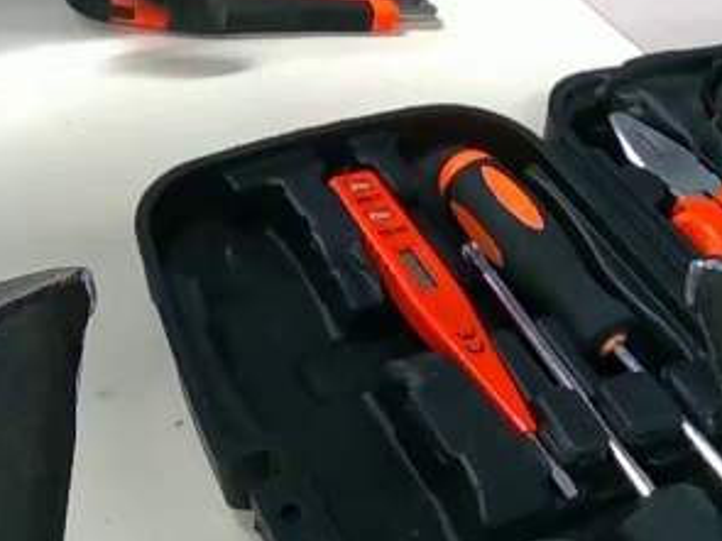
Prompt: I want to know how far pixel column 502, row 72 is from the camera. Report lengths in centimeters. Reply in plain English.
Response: The depth of pixel column 502, row 72 is 41.3 centimeters.

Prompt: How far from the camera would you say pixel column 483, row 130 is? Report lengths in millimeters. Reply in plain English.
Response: Seen from the camera, pixel column 483, row 130 lies at a depth of 332 millimeters.

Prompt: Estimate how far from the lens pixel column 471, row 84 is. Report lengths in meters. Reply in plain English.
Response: Pixel column 471, row 84 sits 0.402 meters from the camera.

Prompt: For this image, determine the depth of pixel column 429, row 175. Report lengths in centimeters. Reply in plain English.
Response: Relative to the camera, pixel column 429, row 175 sits at a depth of 32.4 centimeters.

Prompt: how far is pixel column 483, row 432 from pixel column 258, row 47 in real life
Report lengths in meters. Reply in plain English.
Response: From pixel column 258, row 47 to pixel column 483, row 432 it is 0.212 meters.

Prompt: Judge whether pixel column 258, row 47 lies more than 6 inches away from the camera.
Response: yes

